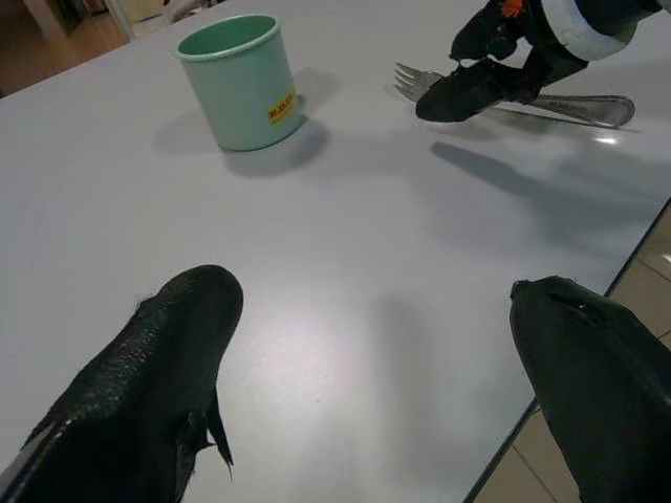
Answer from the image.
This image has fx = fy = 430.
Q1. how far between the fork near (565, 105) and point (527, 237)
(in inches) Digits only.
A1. 5.0

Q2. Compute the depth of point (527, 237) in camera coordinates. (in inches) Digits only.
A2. 9.3

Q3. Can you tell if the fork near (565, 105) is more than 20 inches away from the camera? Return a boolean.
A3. false

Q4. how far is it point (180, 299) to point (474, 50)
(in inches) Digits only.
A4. 9.0

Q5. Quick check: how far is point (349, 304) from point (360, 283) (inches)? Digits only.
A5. 0.6

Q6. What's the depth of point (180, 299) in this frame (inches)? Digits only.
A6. 3.1

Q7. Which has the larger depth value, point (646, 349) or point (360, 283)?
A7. point (360, 283)

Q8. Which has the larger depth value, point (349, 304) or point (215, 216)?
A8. point (215, 216)

